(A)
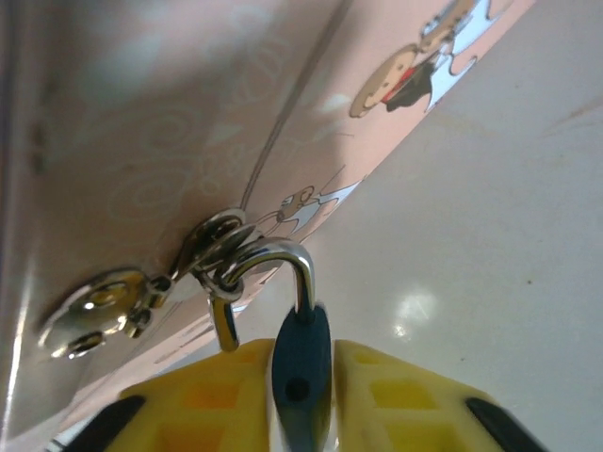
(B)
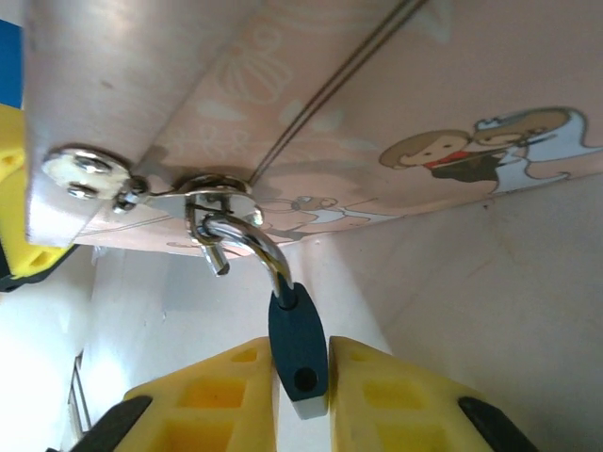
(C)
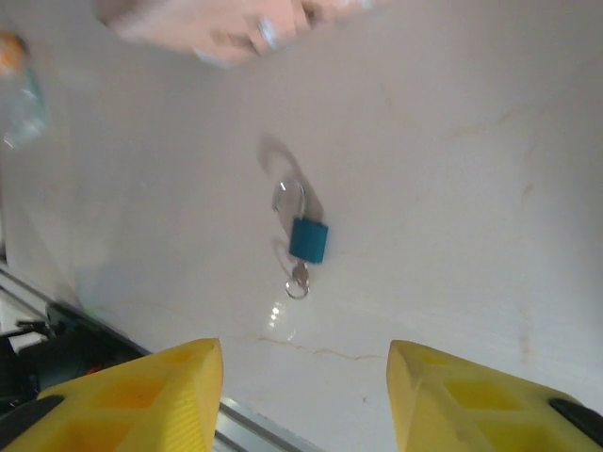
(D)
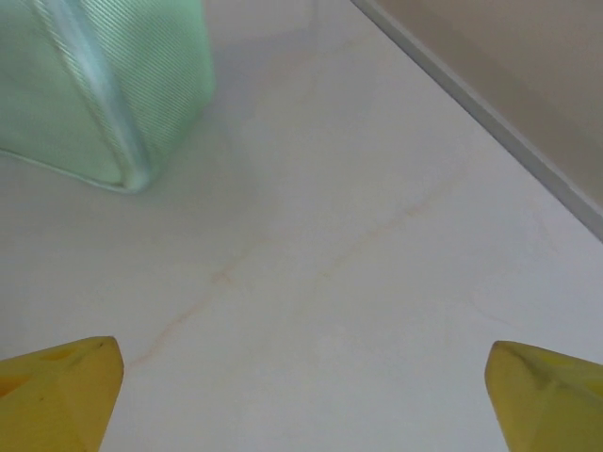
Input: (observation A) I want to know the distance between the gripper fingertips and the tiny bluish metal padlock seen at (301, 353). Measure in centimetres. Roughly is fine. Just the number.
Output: 2
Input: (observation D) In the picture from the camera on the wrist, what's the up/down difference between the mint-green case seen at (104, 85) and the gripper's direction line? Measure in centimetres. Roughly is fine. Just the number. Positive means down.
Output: -6
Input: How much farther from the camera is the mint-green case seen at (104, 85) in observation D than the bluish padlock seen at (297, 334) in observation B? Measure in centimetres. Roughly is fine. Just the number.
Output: 7
